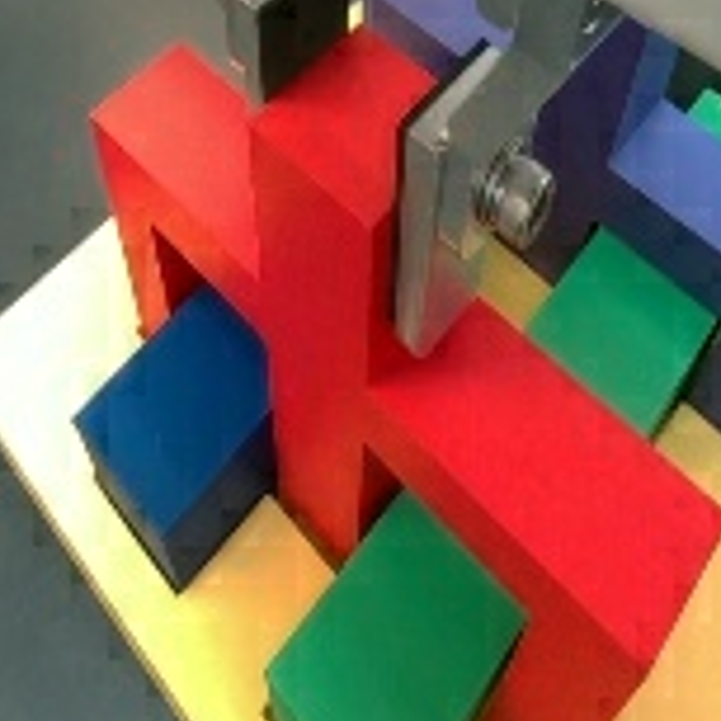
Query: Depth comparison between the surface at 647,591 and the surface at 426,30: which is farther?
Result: surface at 426,30
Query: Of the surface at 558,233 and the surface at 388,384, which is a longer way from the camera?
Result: surface at 558,233
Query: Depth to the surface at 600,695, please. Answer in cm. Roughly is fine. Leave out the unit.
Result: 14
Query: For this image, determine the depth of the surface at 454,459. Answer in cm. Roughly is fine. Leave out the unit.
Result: 14
